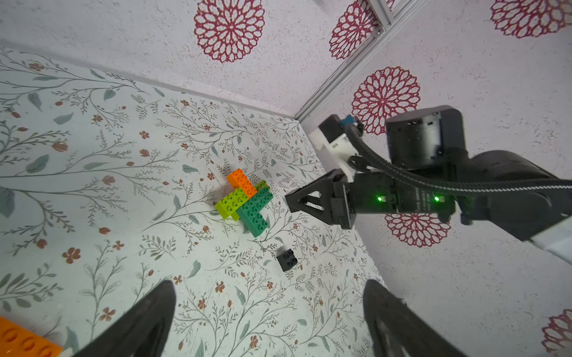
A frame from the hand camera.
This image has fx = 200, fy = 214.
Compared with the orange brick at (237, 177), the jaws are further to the right in the image.
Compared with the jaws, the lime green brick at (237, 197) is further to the left in the image.
